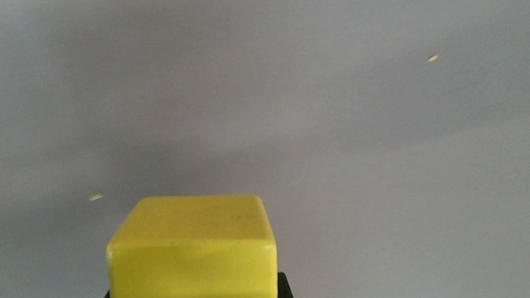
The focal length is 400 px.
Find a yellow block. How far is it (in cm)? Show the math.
Location: (192, 262)
Opposite edges: (110, 294), (275, 291)
Span in the image = √((275 - 110)² + (294 - 291)²) = 165 px
Physical span ≈ 4.9 cm
Depth = focal length · physical span / span in the image = 400 · 4.9 / 165 = 11.9 cm
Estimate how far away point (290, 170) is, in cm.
26.7
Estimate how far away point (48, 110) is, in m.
0.25
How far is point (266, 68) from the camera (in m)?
0.24
